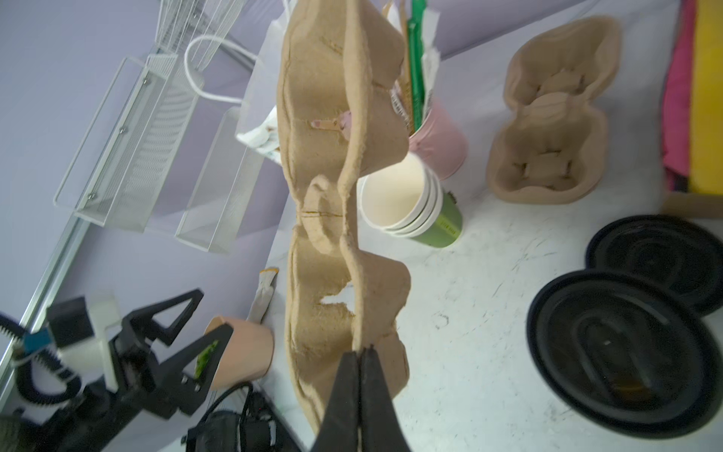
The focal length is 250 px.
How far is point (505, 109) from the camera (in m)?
0.38
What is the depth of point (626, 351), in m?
0.15
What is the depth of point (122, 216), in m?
0.45
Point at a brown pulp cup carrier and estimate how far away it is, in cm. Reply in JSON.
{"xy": [546, 165], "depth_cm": 30.6}
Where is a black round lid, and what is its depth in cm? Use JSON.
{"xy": [626, 355], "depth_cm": 14.8}
